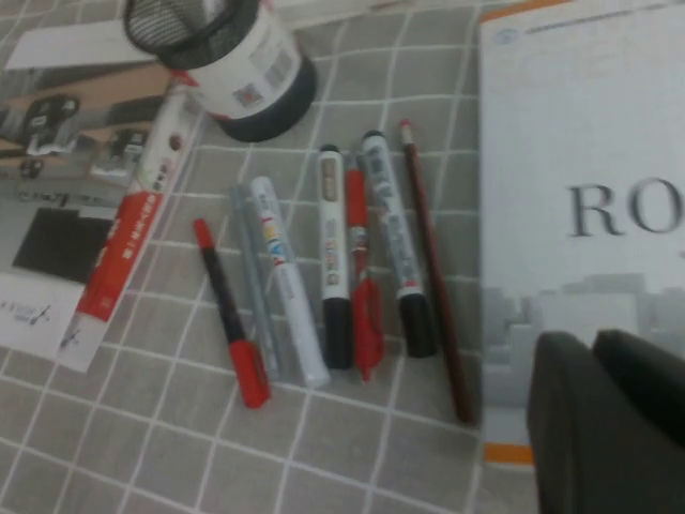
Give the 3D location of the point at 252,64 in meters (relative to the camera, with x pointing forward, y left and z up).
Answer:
(0.399, 0.050, 0.123)

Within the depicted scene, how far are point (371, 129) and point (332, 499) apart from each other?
22.8cm

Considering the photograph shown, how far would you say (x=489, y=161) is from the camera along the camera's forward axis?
35.1 cm

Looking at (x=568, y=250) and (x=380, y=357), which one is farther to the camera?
(x=380, y=357)

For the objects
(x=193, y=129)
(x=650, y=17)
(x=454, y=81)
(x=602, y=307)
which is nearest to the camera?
(x=602, y=307)

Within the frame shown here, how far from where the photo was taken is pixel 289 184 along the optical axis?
42.7cm

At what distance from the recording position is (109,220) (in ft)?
1.482

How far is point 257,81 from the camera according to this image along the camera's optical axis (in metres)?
0.410

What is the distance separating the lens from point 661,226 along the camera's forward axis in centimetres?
29.9

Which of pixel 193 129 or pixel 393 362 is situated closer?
pixel 393 362

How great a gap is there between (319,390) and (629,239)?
0.175 m

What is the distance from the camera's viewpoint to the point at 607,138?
1.077 feet

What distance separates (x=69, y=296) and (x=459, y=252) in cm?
26.1

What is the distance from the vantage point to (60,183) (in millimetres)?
489

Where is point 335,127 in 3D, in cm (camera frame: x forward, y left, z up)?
(43.3, -0.1, 9.1)

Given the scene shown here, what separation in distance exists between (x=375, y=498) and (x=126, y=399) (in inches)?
6.90

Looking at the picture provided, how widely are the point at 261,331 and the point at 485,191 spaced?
15.2cm

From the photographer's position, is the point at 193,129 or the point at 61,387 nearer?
the point at 61,387

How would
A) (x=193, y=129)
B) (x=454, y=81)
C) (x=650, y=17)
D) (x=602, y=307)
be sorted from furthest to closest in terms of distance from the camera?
(x=193, y=129)
(x=454, y=81)
(x=650, y=17)
(x=602, y=307)

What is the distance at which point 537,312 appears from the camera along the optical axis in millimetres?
305

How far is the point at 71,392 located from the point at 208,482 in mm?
128

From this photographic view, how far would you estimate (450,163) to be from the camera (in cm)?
38.5

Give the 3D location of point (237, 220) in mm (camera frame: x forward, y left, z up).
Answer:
(428, 64, 29)
